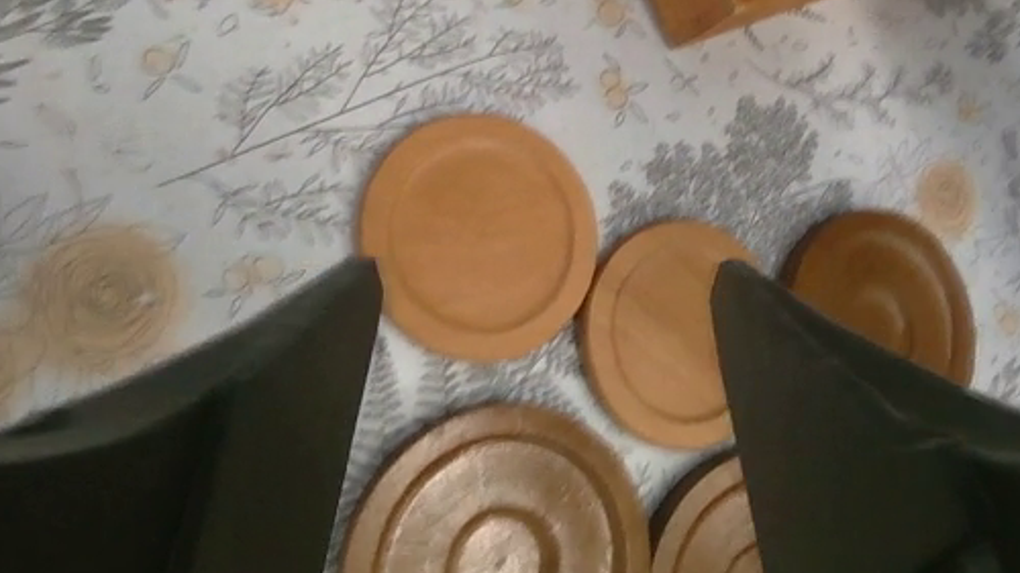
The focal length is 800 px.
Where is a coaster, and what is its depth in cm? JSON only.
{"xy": [480, 233], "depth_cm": 28.7}
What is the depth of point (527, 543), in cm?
27.1
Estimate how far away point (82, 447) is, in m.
0.062
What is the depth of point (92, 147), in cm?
24.5
